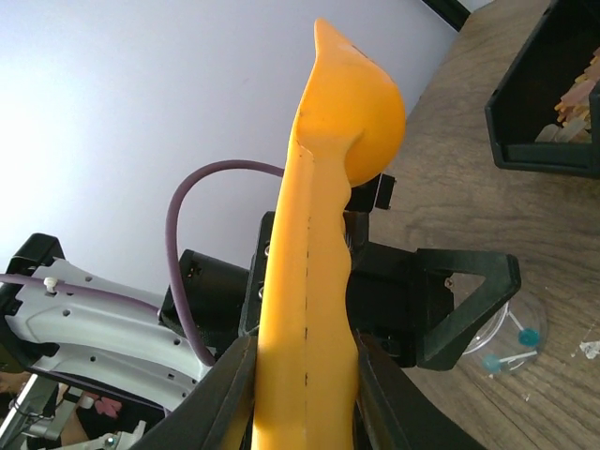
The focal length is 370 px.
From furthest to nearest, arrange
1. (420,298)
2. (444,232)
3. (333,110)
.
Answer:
(444,232) → (420,298) → (333,110)

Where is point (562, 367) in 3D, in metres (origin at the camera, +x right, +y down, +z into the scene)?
(0.195, 0.105, 0.266)

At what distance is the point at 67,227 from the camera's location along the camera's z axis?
0.69 meters

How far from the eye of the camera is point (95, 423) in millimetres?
1351

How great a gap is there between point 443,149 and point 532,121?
17.4cm

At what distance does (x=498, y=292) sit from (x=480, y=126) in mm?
419

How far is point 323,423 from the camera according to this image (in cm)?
7.6

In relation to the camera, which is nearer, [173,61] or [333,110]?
[333,110]

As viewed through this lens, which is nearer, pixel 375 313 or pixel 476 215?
pixel 375 313

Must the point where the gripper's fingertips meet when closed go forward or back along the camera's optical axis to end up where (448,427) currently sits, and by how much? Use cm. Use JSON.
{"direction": "back", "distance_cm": 4.1}

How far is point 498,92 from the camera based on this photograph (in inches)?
14.40

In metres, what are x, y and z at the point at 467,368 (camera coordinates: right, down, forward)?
(0.156, 0.133, 0.335)

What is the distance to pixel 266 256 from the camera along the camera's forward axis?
0.18m

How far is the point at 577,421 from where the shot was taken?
0.801 ft

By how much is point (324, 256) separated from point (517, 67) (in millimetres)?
372

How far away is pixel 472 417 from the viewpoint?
0.31m

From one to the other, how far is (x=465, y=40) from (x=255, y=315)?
0.69 meters

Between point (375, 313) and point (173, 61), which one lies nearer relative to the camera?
point (375, 313)

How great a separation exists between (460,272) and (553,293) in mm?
184

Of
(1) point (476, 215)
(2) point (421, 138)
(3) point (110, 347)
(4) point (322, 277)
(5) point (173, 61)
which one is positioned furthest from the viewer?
(5) point (173, 61)

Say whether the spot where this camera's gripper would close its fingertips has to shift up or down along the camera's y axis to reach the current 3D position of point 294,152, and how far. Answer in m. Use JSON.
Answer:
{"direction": "up", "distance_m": 0.059}

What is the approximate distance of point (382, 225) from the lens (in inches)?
23.55

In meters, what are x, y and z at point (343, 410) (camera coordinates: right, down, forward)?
(0.010, 0.040, 0.079)

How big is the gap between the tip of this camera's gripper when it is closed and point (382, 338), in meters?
0.12

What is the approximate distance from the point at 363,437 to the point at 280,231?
0.06m

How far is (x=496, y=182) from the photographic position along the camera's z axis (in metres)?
0.42

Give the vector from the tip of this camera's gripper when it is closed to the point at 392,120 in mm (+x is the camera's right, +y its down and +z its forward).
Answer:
(37, -77, 53)
